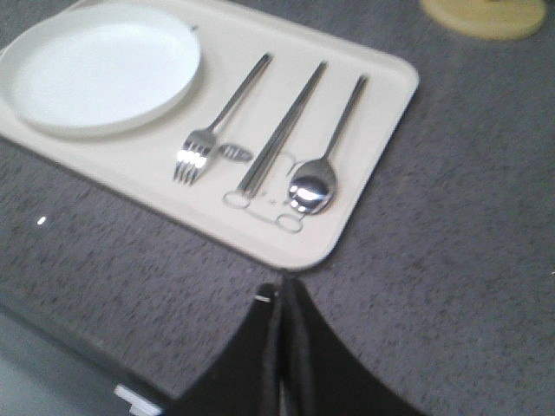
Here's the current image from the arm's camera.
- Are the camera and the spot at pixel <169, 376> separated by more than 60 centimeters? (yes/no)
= no
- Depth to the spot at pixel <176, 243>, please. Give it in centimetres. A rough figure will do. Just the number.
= 31
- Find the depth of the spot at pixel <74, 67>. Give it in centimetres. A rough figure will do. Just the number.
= 43
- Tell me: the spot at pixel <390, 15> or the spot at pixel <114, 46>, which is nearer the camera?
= spot at pixel <114, 46>
